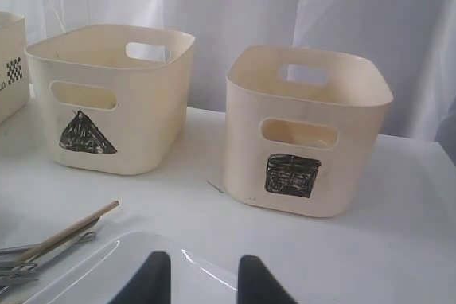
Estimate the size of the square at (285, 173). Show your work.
Physical size ≈ 5.1 cm
Edge pixels: (266, 171), (316, 178)
Size in pixels = √((316 − 266)² + (178 − 171)²) = 50 px
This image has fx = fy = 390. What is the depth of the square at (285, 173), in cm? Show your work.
Depth = focal length × physical size ÷ size in pixels = 390 × 5.1 ÷ 50 = 39.8 cm
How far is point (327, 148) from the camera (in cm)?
37.9
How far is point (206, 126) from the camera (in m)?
0.63
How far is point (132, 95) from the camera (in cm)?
41.3
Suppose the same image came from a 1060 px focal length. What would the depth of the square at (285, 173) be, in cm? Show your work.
Depth = focal length × physical size ÷ size in pixels = 1060 × 5.1 ÷ 50 = 108.1 cm
